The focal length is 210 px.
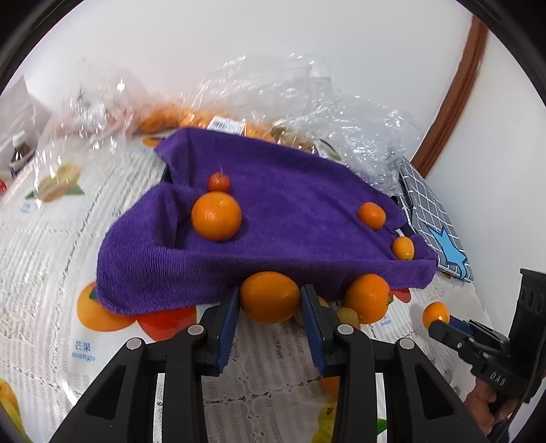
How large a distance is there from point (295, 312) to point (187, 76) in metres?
0.435

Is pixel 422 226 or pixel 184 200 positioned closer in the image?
pixel 184 200

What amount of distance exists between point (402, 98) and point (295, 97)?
360mm

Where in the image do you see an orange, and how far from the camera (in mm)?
(270, 297), 109 mm

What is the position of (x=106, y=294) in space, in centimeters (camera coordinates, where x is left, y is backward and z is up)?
(9.8, -9.5, -3.5)

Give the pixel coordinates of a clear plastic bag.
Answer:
[307, 102]

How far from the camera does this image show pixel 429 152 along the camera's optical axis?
0.524 meters

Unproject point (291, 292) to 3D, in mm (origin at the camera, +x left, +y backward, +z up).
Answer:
(-12, -114, -31)

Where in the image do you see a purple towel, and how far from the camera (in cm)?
[293,211], 23.1 cm

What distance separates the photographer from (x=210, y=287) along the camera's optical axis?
122 mm

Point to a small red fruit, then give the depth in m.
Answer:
(218, 181), 0.195 m

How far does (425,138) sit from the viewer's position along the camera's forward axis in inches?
20.59

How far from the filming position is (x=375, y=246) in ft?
0.816

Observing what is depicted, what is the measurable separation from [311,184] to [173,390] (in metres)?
0.293

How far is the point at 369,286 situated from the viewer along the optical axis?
0.485 ft

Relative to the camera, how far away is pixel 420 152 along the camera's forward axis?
550mm

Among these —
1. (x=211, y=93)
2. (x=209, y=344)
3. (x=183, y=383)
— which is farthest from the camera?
(x=211, y=93)

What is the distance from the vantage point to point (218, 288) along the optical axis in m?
0.125

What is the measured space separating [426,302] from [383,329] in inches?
4.66

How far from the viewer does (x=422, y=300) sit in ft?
0.715

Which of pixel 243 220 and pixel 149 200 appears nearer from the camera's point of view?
pixel 149 200
